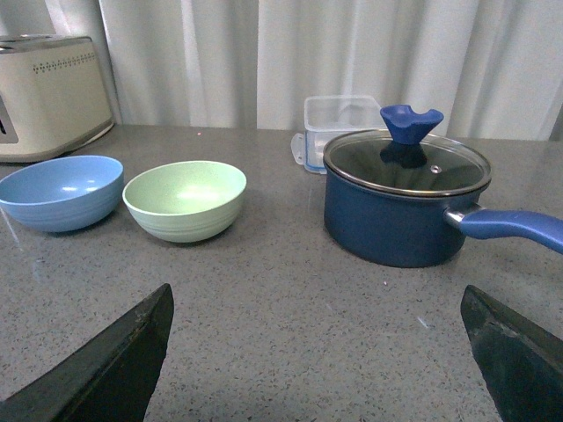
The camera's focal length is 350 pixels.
How far is the point at (96,258) from me, looking through this camera in inches? Answer: 14.1 in
Checking: how far is the point at (396,221) from my camera right now in inches? Answer: 12.3 in
Give me the direct distance from the point at (544,289) to the point at (96,258). Give it in inches. Answer: 17.1 in
